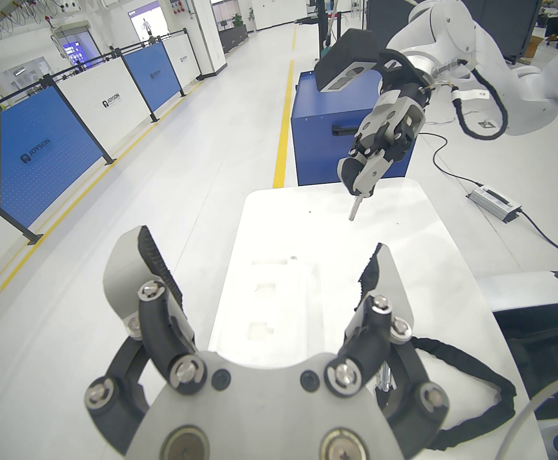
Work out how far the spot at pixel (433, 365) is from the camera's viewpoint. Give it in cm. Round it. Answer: Somewhere near 36 cm.
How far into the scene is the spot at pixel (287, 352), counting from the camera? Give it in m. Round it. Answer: Around 0.39 m.
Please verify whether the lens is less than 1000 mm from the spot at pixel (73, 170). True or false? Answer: false
